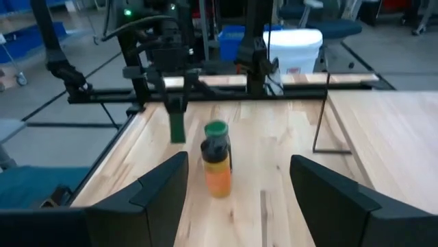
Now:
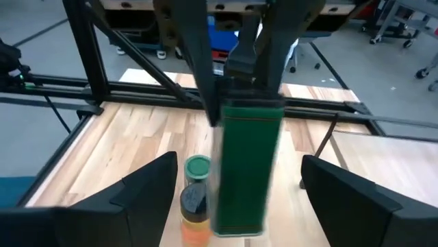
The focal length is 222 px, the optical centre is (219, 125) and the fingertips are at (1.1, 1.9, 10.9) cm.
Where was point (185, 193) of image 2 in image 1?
[206, 143]
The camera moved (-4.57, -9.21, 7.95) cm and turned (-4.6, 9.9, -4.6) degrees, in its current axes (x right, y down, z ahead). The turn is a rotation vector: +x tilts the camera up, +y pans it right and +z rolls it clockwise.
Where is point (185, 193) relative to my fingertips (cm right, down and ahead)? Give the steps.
Same point in image 1: (206, 143)
Lens distortion: small
Without the rotation = (206, 143) rotated by (4.6, -9.9, 4.6) degrees = (166, 123)
Parallax in y = 123 - 193 = -70 px
Pixels from centre = 123 - 125 = -2 px
Depth = (focal length · move down - pixels from centre · move ahead) / parallax = (222 · (-9.21) - (-2) · 7.95) / (-70) = (-2044.62 - (-15.9)) / (-70) = -2028.72 / (-70) = 29.0 cm
Right of the camera = (x - centre x) · depth / focal length = (185 - 219) · 29.0 / 222 = -4.4 cm
Down from the camera = (y - centre y) · depth / focal length = (193 - 125) · 29.0 / 222 = 8.9 cm
From the fingertips = (right, down, depth) - fingertips = (-4.4, 8.9, 29.0) - (1.1, 1.9, 10.9) = (-5.5, 7.0, 18.1) cm
Between the fingers? no
